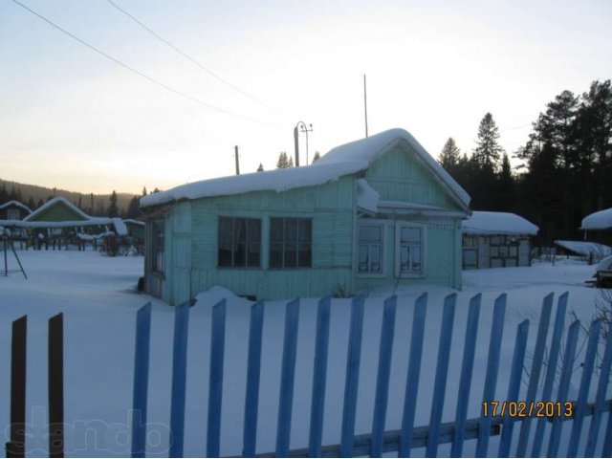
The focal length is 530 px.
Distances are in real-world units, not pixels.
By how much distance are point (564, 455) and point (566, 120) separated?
169ft

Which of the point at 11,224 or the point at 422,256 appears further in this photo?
the point at 11,224

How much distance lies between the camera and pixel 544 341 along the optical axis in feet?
13.4

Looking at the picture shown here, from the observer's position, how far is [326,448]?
3.18 metres

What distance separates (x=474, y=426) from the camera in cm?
373

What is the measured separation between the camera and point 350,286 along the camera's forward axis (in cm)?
1402

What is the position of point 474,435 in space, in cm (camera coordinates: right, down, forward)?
(119, 145, 373)

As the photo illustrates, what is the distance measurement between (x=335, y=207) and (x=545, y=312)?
999cm

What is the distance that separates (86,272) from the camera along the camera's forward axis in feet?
72.9

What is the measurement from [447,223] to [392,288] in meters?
3.29

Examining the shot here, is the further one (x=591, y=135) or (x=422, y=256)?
(x=591, y=135)

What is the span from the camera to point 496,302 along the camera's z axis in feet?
12.0

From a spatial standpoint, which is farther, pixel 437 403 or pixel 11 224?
pixel 11 224

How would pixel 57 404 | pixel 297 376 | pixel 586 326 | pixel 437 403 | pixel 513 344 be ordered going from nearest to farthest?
pixel 57 404 < pixel 437 403 < pixel 297 376 < pixel 513 344 < pixel 586 326

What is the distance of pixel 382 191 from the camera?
669 inches

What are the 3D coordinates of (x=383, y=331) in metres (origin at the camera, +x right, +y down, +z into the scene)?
(0.49, 0.64, 3.31)

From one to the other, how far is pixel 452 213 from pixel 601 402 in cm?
1357

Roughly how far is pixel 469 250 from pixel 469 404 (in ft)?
77.7

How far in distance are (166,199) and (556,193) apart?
141ft

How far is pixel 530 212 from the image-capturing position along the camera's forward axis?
1932 inches

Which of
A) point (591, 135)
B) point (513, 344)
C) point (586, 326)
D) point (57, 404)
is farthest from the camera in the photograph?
point (591, 135)

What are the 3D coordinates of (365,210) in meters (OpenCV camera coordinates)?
(1.63, -0.51, 14.45)

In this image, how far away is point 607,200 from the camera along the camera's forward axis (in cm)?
4494
